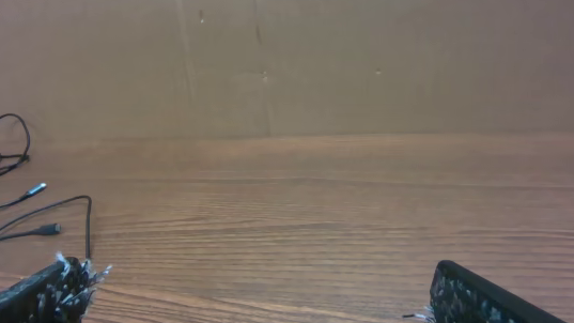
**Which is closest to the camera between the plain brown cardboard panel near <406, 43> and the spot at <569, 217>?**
the spot at <569, 217>

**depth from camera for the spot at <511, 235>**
14.5 in

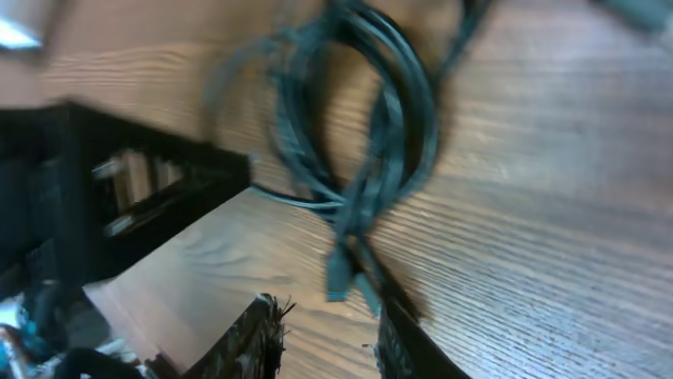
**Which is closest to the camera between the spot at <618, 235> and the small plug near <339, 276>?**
the spot at <618, 235>

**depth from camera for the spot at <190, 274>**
13.3 in

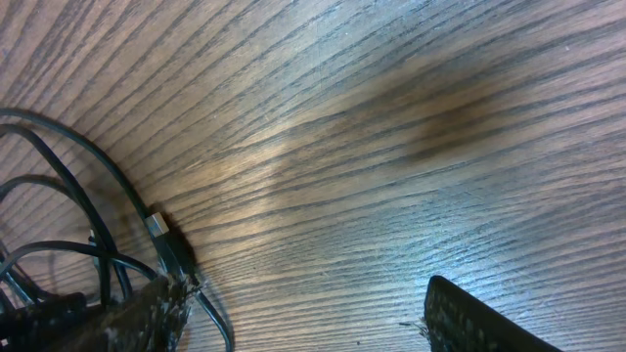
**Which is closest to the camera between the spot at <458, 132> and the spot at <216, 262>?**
the spot at <458, 132>

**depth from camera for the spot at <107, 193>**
7.4 in

